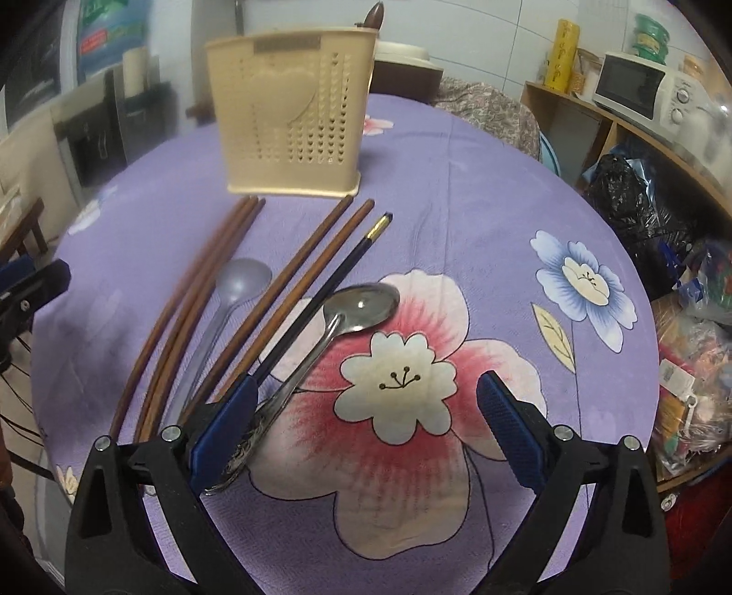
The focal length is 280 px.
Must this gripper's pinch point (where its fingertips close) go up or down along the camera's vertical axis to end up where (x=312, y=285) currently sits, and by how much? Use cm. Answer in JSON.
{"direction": "up", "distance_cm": 4.3}

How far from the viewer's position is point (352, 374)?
0.140 meters

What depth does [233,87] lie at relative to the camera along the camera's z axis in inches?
6.36

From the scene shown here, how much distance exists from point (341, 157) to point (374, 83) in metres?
0.628

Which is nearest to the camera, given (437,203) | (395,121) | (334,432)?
(334,432)

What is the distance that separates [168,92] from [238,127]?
0.889 metres

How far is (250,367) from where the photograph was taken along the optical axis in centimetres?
13.5

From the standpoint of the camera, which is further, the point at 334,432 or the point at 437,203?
the point at 437,203

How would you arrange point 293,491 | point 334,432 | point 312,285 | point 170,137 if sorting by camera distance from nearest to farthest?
point 293,491, point 334,432, point 312,285, point 170,137

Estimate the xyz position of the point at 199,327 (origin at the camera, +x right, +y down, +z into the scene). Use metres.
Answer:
(-0.100, 0.019, 0.146)

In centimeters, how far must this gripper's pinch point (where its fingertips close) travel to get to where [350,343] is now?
2.7

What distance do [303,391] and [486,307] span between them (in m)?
0.128

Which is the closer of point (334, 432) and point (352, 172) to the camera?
point (334, 432)

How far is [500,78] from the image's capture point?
0.862 m

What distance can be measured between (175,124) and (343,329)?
1.121m

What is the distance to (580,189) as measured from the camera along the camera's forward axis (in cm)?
80.3

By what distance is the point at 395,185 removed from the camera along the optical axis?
27.4cm

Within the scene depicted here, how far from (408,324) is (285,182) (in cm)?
17.4

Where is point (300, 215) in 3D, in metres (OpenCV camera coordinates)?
(-0.055, -0.067, 0.225)

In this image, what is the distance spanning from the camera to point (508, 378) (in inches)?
5.68

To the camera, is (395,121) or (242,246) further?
(395,121)

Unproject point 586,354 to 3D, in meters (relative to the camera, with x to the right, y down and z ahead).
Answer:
(0.161, 0.044, 0.157)

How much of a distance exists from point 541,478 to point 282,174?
0.270 meters

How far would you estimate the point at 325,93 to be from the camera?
172 mm

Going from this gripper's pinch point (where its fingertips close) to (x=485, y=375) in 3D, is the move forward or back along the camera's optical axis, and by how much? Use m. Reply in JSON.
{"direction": "back", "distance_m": 0.022}

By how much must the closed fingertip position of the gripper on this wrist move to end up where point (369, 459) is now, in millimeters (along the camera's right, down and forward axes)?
(0, 38, -17)

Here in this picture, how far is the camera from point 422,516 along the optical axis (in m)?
0.095
